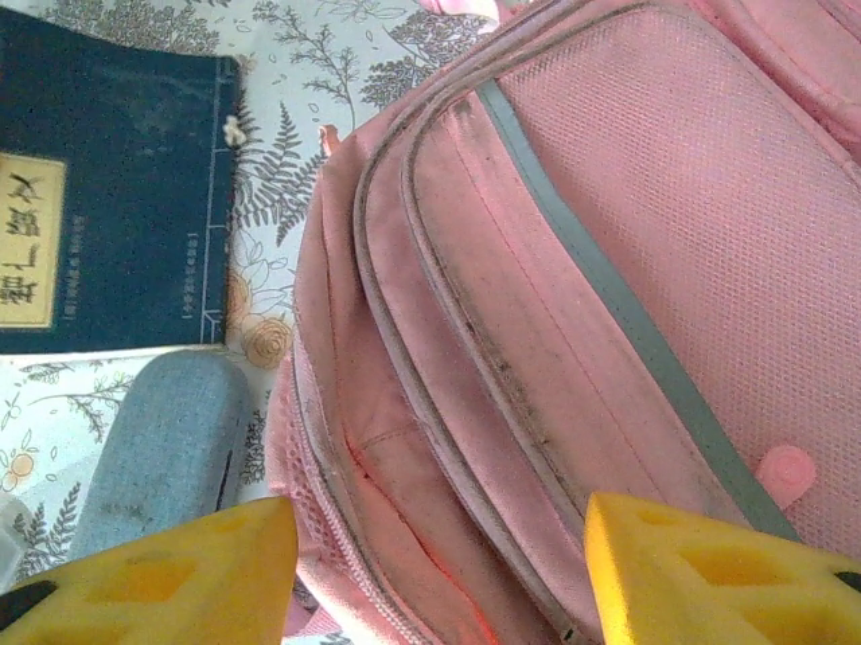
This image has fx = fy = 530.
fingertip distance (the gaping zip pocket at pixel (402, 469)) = 9.2 centimeters
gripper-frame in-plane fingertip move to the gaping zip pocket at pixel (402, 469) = left: 1.2 centimeters, then down: 5.2 centimeters
